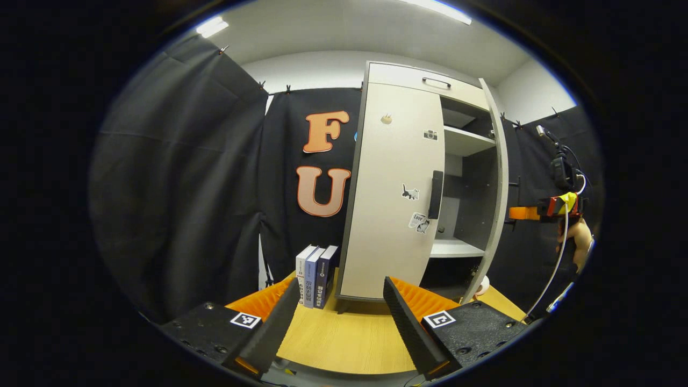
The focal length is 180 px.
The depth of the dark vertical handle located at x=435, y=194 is 444 mm.
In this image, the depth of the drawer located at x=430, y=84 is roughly 456 mm.
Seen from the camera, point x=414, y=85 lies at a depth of 464 mm.
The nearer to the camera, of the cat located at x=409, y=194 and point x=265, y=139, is the cat located at x=409, y=194.
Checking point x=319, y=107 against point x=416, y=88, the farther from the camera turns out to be point x=319, y=107.
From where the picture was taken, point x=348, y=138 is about 1074 mm away.
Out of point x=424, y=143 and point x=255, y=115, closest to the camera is point x=424, y=143.
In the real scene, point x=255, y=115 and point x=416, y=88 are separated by 1038 mm, point to point.
